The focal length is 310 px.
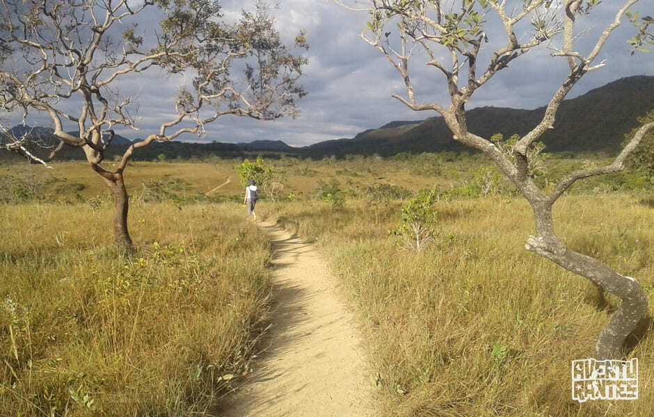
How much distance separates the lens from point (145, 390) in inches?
95.3

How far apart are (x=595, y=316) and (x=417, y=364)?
8.03ft

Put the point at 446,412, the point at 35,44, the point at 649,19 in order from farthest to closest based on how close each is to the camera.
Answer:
the point at 35,44, the point at 649,19, the point at 446,412

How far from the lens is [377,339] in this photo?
11.6ft

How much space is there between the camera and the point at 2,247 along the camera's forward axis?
6.05m

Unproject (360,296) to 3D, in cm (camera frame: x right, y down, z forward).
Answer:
(48, 126, 450)

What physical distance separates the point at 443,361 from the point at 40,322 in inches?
160

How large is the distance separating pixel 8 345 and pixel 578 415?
16.0 ft

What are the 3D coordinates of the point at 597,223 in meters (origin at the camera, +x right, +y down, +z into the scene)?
(7.25, 0.40, 8.38)

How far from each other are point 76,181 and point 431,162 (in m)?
70.5

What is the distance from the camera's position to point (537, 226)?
9.00 ft

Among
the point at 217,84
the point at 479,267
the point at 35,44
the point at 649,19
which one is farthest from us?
the point at 217,84

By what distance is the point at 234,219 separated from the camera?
419 inches

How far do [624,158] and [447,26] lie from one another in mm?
1888

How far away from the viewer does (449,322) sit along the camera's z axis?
336 cm

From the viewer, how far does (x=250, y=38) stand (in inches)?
308

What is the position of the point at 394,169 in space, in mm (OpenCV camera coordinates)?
(16142, -9451, 75375)

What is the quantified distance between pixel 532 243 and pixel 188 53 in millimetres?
7635

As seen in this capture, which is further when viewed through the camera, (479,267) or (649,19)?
(479,267)

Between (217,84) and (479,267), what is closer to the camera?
(479,267)

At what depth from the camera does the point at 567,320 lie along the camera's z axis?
354cm

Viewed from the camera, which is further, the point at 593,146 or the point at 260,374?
the point at 593,146

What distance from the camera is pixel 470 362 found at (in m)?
2.80
